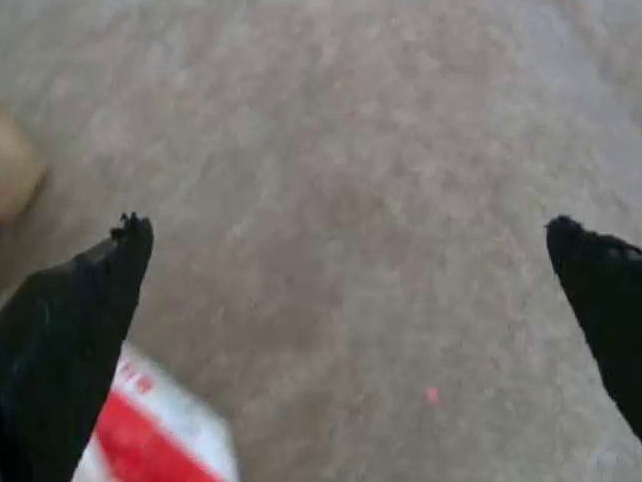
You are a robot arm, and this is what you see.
Prompt: Guess how far the carton located at [162, 465] is from the lens. A rough figure will do.
Response: approx. 206 mm

Prompt: Guess how far point [212, 178] is from the lens. A rough figure will do.
Response: approx. 260 mm

Prompt: Guess how far point [480, 19] is from the lens. A rough figure will do.
Response: approx. 347 mm

Prompt: Guess how far point [126, 463] is from the lens. A rough figure will do.
Response: approx. 201 mm

Prompt: Guess how far point [426, 181] is from the lens. A rough figure will do.
Response: approx. 298 mm

Prompt: Guess how far point [479, 75] is from the lens. A rough figure will do.
Response: approx. 333 mm

Prompt: Compare the depth of point [236, 21] and point [26, 478]; which is closer to the camera?
Response: point [26, 478]

